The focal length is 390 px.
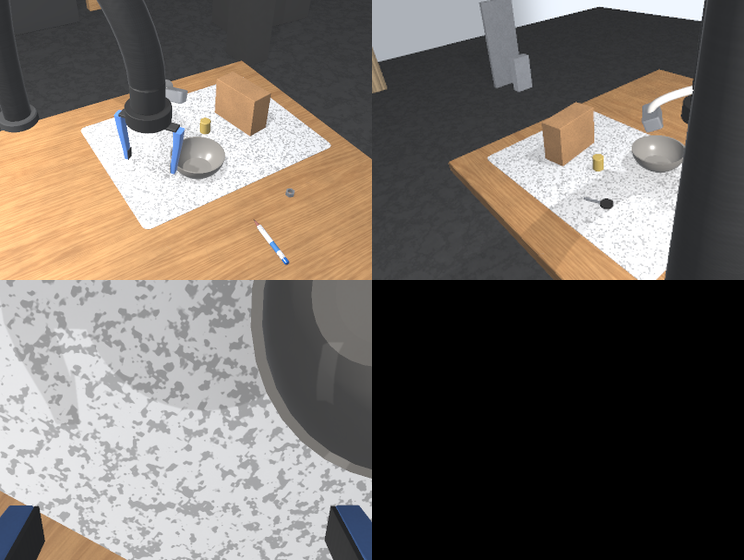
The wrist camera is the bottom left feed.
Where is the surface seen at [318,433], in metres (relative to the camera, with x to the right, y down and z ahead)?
(0.041, 0.004, 0.120)

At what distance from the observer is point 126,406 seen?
0.157 metres

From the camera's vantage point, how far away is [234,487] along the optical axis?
174mm

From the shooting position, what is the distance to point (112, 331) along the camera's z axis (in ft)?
0.472

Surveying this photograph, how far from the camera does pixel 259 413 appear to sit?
0.157 m

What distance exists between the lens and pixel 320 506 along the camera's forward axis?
178 mm

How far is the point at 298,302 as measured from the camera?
0.129 meters

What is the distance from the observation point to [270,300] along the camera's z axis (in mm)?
114

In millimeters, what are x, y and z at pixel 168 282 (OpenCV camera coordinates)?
(-6, -49, 135)

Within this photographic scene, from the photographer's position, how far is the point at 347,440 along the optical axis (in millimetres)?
127

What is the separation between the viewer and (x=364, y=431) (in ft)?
0.436
